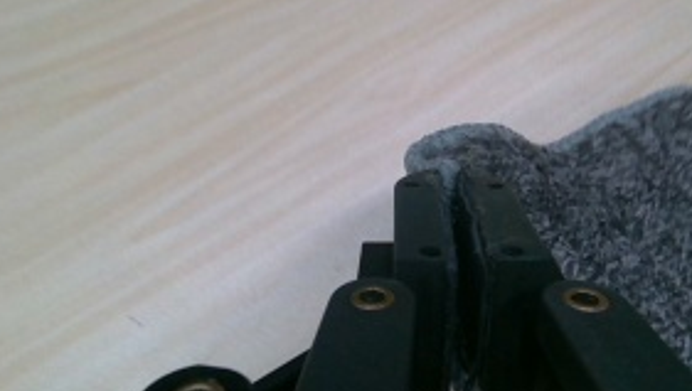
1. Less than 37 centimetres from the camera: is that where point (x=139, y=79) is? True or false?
true
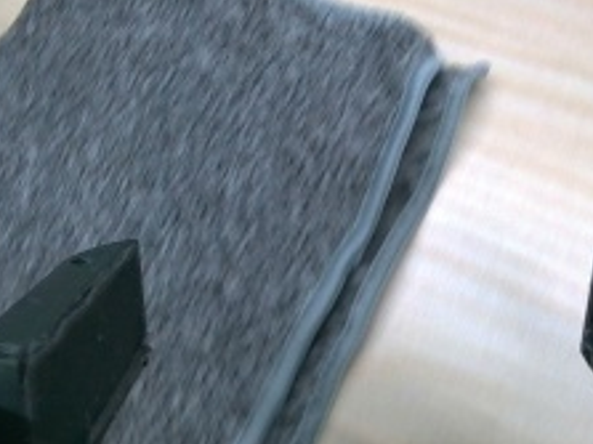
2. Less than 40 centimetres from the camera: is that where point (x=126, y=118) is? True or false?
true
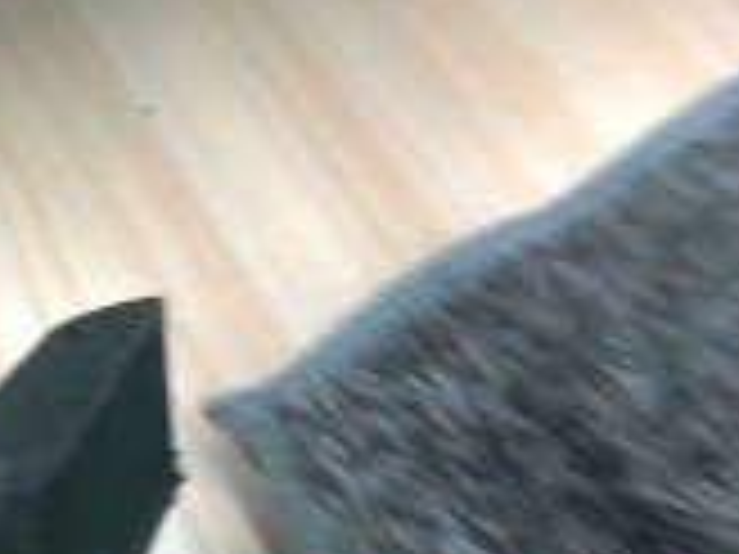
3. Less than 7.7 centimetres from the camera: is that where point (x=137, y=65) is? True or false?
false
